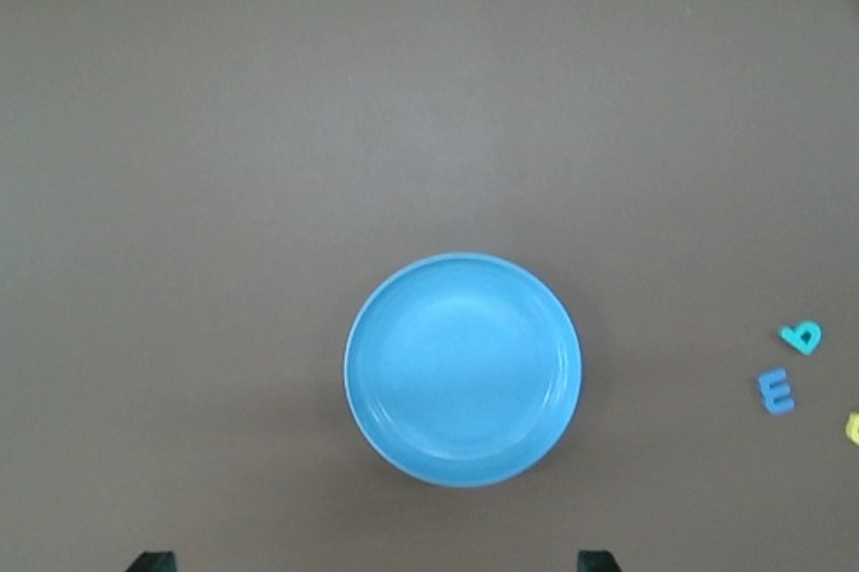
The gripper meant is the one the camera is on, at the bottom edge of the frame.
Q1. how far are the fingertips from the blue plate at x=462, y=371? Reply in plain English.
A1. The gap from the gripper tips to the blue plate at x=462, y=371 is around 43 cm.

